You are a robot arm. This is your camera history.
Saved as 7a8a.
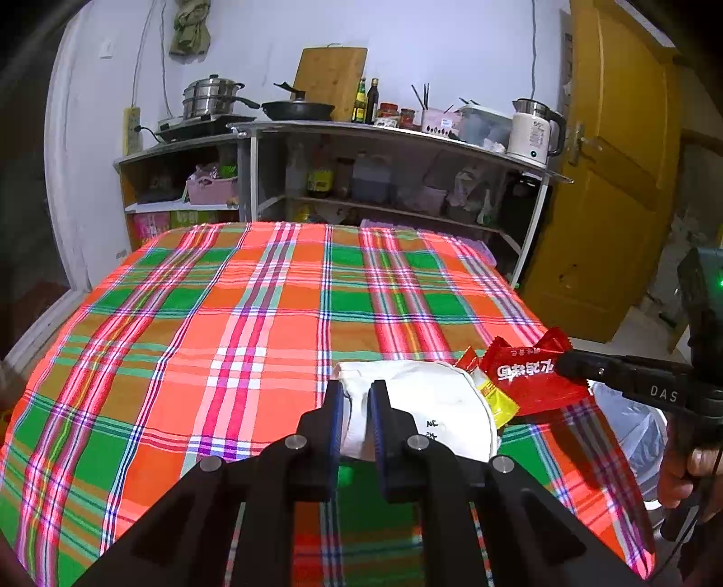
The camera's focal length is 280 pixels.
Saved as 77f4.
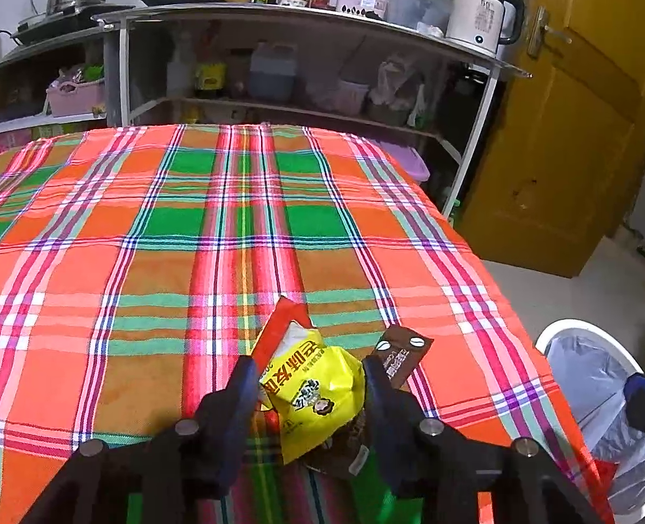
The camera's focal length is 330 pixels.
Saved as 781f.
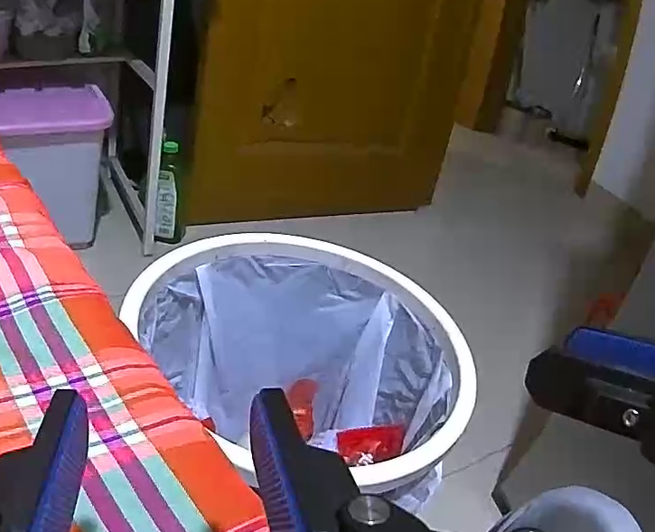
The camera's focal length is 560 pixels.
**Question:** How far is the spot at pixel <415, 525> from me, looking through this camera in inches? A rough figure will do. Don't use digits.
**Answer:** Three inches.

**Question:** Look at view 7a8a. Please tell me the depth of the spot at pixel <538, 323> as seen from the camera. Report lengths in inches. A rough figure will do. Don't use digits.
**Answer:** Twelve inches.

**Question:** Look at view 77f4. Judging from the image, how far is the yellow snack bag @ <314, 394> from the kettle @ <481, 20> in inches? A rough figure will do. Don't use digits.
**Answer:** Thirty-six inches.

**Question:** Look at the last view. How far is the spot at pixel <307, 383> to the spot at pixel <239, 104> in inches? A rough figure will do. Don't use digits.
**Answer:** Thirty-five inches.

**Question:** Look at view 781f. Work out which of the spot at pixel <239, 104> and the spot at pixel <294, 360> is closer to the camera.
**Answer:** The spot at pixel <294, 360>.

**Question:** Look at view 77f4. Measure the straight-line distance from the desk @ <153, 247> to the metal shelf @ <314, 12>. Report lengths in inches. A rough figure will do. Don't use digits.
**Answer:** Twenty-eight inches.

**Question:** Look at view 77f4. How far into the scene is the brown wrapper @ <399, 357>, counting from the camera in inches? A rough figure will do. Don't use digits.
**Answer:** Six inches.

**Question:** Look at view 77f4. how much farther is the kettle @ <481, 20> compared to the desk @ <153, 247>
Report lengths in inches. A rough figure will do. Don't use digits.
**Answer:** Fifteen inches.

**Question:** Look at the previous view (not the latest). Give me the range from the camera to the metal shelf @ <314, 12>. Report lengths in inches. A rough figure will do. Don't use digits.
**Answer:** Twenty-four inches.

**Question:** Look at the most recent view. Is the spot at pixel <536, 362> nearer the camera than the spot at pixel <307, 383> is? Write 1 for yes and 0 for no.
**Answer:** 1

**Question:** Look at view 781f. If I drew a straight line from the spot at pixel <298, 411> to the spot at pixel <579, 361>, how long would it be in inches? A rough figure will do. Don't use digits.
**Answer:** Thirteen inches.

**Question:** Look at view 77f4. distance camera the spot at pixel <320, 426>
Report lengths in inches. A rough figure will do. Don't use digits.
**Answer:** Four inches.

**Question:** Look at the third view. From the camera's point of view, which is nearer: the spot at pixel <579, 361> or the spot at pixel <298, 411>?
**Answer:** The spot at pixel <579, 361>.

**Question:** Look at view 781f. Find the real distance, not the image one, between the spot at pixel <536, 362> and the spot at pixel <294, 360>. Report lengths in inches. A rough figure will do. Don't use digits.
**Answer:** Thirteen inches.

